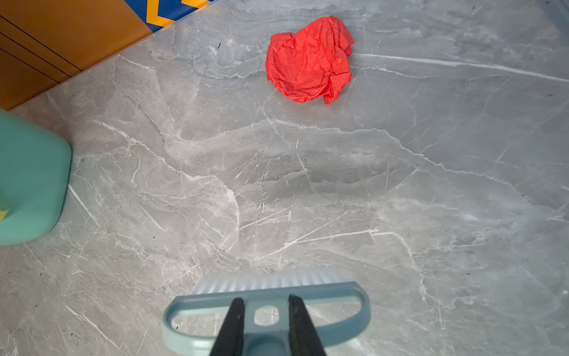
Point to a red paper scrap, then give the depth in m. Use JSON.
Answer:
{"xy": [311, 62], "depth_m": 0.309}

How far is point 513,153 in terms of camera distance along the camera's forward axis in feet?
0.79

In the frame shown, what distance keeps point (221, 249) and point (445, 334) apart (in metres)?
0.23

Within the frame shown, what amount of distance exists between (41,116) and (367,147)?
65.3 centimetres

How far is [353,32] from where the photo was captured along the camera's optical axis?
0.32m

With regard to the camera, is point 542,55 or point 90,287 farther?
point 90,287

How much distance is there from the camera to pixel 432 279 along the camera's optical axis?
0.768ft

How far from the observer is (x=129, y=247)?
33.3 cm

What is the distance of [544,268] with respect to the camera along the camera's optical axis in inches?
8.53

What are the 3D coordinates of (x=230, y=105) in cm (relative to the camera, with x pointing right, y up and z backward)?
(-8.1, 10.0, -34.6)

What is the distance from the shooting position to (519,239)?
22.6 centimetres

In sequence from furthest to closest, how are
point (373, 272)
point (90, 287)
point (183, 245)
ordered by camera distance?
point (90, 287), point (183, 245), point (373, 272)

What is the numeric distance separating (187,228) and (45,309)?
26.9 centimetres

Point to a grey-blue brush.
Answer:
[266, 287]

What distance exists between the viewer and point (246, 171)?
1.024 feet

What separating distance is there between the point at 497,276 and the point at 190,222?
323 mm

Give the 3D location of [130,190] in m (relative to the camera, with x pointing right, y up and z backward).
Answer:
(-0.241, -0.018, -0.358)

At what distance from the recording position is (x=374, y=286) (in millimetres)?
244

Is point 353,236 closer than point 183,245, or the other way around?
point 353,236
